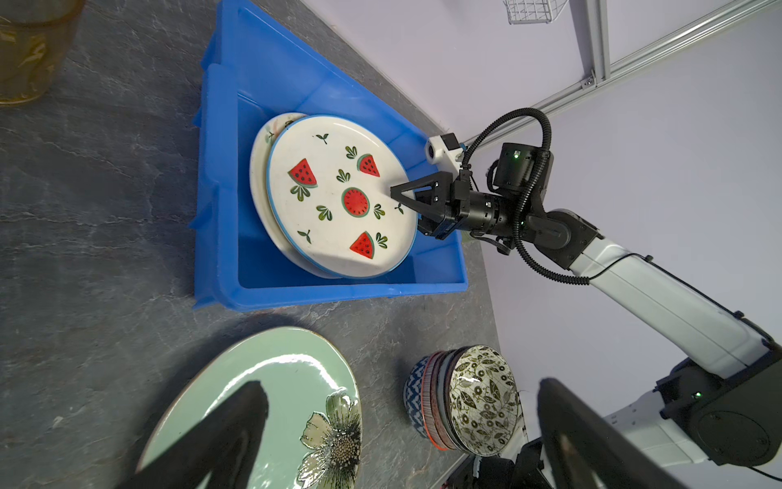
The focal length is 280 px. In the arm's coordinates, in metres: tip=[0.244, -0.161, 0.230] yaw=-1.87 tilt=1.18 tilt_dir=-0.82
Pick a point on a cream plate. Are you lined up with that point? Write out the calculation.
Cream plate: at (275, 126)
Where the gripper would land, going straight down: (187, 396)
Error right in the picture ≈ 0.007 m
Error up in the picture ≈ 0.248 m
Picture right, in the arm's axes = (cos(yaw), sin(yaw)) = (cos(-1.87), sin(-1.87)) = (-0.295, -0.956)
Picture up, in the arm's axes = (-sin(yaw), cos(yaw)) = (0.956, -0.295)
Move = error right × picture right + error up × picture up = 0.007 × (-0.295, -0.956) + 0.248 × (0.956, -0.295) = (0.235, -0.080) m
Goal = tip + move = (0.244, -0.161) + (0.235, -0.080) = (0.479, -0.241) m
Distance to move = √(0.235² + (-0.080)²) = 0.248 m
Lined up (within 0.02 m)? 0.248 ≥ 0.02, so no
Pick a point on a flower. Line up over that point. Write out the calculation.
Flower: at (332, 432)
Where the gripper would land, going straight down: (187, 396)
Error right in the picture ≈ 0.152 m
Error up in the picture ≈ -0.036 m
Picture right, in the arm's axes = (cos(yaw), sin(yaw)) = (cos(-1.87), sin(-1.87)) = (-0.295, -0.956)
Picture up, in the arm's axes = (-sin(yaw), cos(yaw)) = (0.956, -0.295)
Move = error right × picture right + error up × picture up = 0.152 × (-0.295, -0.956) + (-0.036) × (0.956, -0.295) = (-0.079, -0.135) m
Goal = tip + move = (0.244, -0.161) + (-0.079, -0.135) = (0.165, -0.296) m
Distance to move = √((-0.079)² + (-0.135)²) = 0.156 m
Lined up before moving (within 0.02 m)? 0.156 ≥ 0.02, so no
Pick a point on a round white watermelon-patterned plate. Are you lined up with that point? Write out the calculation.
Round white watermelon-patterned plate: at (332, 168)
Where the gripper would land, going straight down: (187, 396)
Error right in the picture ≈ 0.083 m
Error up in the picture ≈ 0.238 m
Picture right, in the arm's axes = (cos(yaw), sin(yaw)) = (cos(-1.87), sin(-1.87)) = (-0.295, -0.956)
Picture up, in the arm's axes = (-sin(yaw), cos(yaw)) = (0.956, -0.295)
Move = error right × picture right + error up × picture up = 0.083 × (-0.295, -0.956) + 0.238 × (0.956, -0.295) = (0.203, -0.150) m
Goal = tip + move = (0.244, -0.161) + (0.203, -0.150) = (0.447, -0.311) m
Distance to move = √(0.203² + (-0.150)²) = 0.252 m
Lined up (within 0.02 m)? 0.252 ≥ 0.02, so no
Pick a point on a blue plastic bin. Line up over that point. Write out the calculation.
Blue plastic bin: at (267, 77)
Where the gripper would land, going straight down: (187, 396)
Error right in the picture ≈ -0.017 m (measured parallel to the ground, though from here the point appears right of the landing spot)
Error up in the picture ≈ 0.292 m
Picture right, in the arm's axes = (cos(yaw), sin(yaw)) = (cos(-1.87), sin(-1.87)) = (-0.295, -0.956)
Picture up, in the arm's axes = (-sin(yaw), cos(yaw)) = (0.956, -0.295)
Move = error right × picture right + error up × picture up = -0.017 × (-0.295, -0.956) + 0.292 × (0.956, -0.295) = (0.284, -0.070) m
Goal = tip + move = (0.244, -0.161) + (0.284, -0.070) = (0.528, -0.231) m
Distance to move = √(0.284² + (-0.070)²) = 0.292 m
Lined up before moving (within 0.02 m)? 0.292 ≥ 0.02, so no
